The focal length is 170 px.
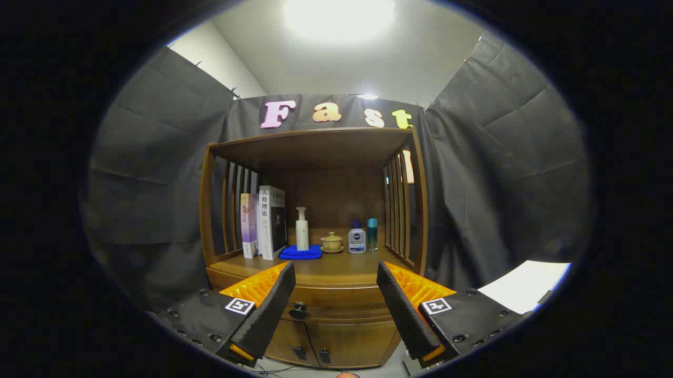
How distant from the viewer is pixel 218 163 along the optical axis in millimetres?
952

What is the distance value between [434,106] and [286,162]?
1.695 metres

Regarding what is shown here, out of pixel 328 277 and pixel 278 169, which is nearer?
pixel 328 277

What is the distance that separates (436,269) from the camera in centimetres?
100.3

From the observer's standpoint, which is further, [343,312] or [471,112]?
[471,112]

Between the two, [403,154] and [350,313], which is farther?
[403,154]

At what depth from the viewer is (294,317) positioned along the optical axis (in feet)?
0.913

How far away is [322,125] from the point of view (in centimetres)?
145.2

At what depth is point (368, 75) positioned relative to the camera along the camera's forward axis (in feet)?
7.066

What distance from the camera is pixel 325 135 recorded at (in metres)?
0.395

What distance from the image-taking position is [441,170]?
44.74 inches

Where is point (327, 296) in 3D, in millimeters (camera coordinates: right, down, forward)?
(-29, 246, 308)

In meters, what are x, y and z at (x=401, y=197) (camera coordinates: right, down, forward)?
(0.176, 0.006, 0.484)

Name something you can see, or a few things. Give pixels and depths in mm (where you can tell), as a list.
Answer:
- white pump bottle (302, 229): 585 mm
- small lidded cup (332, 242): 584 mm
- tall teal bottle (372, 234): 592 mm
- drawer (336, 300): 306 mm
- cabinet (336, 336)
- blue cloth (301, 253): 521 mm

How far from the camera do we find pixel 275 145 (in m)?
0.426

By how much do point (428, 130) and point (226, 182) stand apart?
1771mm

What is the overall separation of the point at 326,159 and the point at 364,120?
123.4 cm

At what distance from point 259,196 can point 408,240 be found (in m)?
0.469
